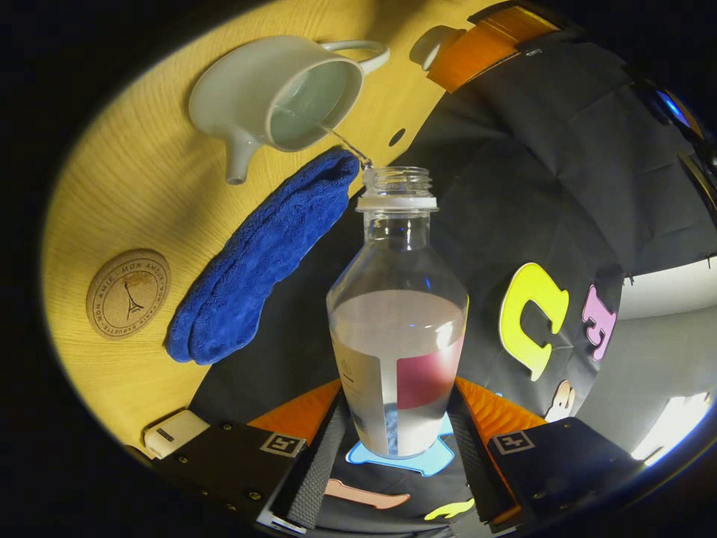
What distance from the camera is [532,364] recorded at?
449 mm

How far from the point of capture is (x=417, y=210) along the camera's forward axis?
80mm

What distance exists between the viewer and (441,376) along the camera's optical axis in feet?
0.269

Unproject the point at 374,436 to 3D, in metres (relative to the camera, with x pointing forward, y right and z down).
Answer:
(0.101, 0.004, 0.105)

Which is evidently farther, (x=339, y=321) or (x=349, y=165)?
(x=349, y=165)

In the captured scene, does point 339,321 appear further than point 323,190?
No

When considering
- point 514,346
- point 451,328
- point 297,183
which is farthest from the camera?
point 514,346

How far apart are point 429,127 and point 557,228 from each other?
53.7 cm

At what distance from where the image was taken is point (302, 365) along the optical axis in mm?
395

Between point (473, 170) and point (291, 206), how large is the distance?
546mm

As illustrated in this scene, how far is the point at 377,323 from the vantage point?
2.96 inches

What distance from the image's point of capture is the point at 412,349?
0.073m

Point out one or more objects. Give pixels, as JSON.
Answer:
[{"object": "clear plastic water bottle", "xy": [398, 329]}, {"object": "light wooden table", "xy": [133, 194]}, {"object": "white ceramic teapot", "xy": [275, 97]}]

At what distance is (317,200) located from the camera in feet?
0.994

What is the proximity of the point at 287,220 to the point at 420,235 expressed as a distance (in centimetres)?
23.9

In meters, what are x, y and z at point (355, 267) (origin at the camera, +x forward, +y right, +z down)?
(0.089, -0.001, 0.000)

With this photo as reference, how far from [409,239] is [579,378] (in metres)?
1.021

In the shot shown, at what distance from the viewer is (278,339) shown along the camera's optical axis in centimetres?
40.2
